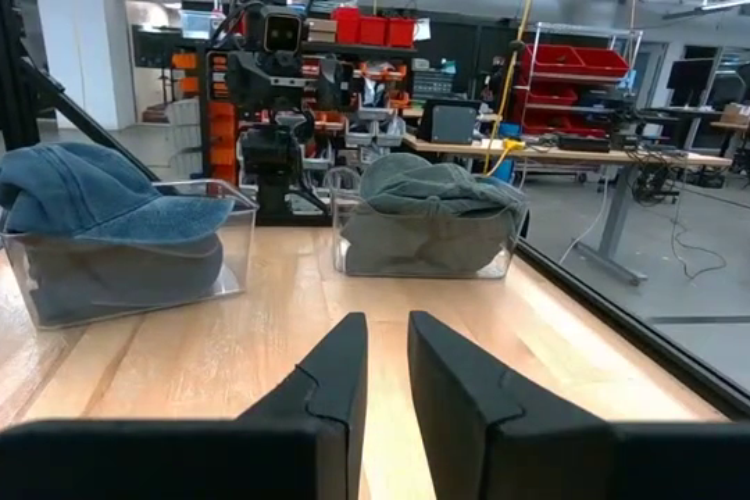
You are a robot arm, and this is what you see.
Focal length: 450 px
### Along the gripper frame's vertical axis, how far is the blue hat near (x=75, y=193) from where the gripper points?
Down by 33 millimetres.

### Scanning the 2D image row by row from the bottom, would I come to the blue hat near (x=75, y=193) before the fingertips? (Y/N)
N.

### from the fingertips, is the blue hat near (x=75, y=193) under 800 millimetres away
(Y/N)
Y.

